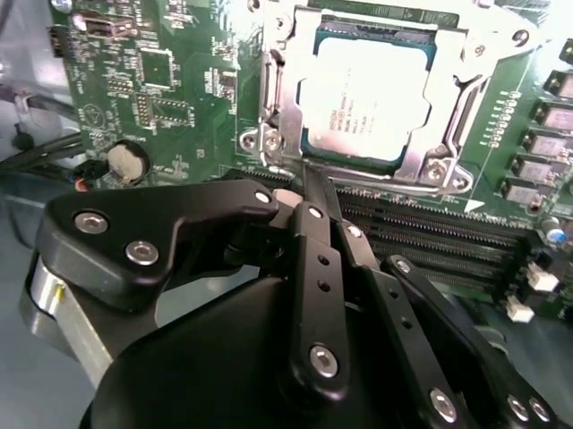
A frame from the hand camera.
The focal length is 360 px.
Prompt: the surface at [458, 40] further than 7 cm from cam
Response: yep

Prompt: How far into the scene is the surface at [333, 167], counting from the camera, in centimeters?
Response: 15.5 cm

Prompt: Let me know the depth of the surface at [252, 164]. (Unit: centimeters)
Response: 17.2 cm

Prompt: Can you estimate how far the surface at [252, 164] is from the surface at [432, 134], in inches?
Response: 3.2 in

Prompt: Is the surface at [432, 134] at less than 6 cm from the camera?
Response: nope

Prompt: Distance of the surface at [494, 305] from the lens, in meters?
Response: 0.179 m

